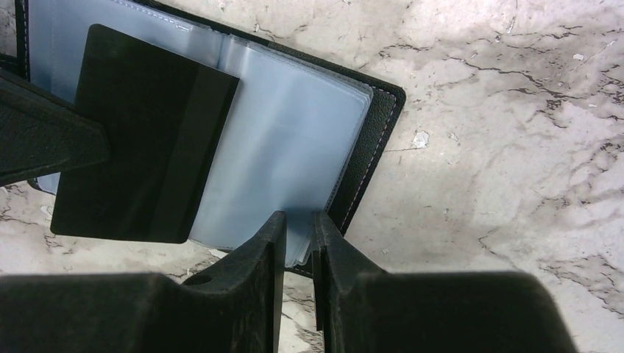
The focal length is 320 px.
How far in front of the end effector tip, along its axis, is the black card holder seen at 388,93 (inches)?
1.1 inches

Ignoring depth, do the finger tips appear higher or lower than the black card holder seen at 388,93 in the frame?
lower

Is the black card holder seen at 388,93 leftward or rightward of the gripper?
right

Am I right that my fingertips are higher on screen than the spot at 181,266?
yes

